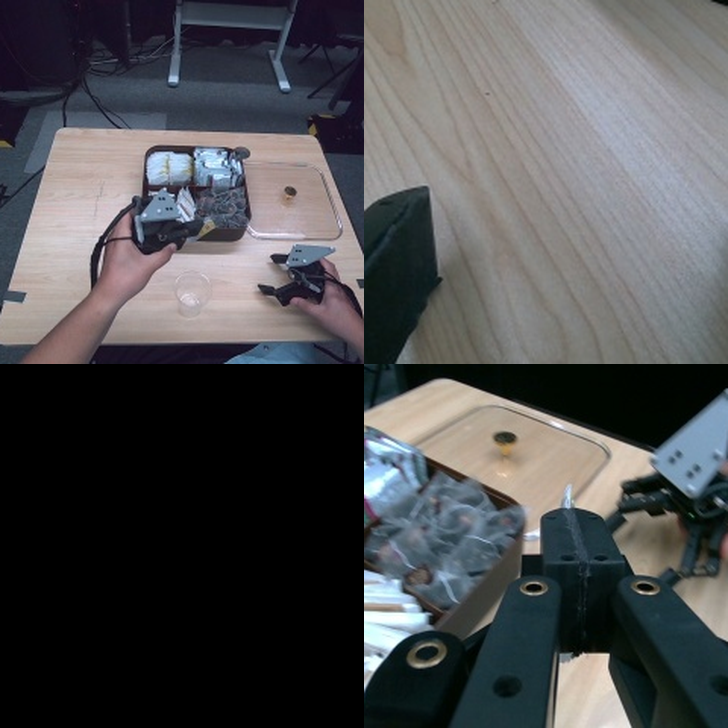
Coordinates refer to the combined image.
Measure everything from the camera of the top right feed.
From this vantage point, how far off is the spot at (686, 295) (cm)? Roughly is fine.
about 10 cm

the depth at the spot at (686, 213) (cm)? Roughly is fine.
about 11 cm

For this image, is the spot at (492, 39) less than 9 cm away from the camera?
no

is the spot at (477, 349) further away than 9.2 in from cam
no

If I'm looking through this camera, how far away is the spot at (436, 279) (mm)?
about 100 mm

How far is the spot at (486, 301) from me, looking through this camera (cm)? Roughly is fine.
about 10 cm

